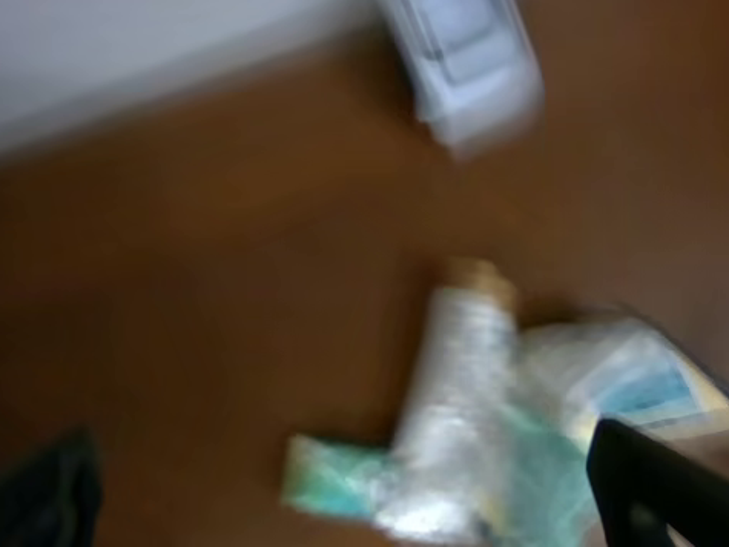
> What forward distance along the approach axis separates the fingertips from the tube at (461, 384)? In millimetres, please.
233
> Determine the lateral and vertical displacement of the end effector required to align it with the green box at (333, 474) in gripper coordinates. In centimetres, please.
left: 1.0 and down: 24.6
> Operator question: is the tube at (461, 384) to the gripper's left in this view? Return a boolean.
false
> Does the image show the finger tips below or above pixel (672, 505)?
above
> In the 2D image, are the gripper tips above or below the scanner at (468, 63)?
below
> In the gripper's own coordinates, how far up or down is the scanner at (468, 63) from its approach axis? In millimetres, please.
up: 47
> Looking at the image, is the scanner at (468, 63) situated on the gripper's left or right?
right
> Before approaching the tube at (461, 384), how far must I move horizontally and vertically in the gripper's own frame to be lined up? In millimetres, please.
right: 87 and down: 173
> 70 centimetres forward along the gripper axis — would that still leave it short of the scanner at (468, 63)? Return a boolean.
false
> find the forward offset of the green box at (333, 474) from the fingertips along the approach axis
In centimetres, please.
21.3
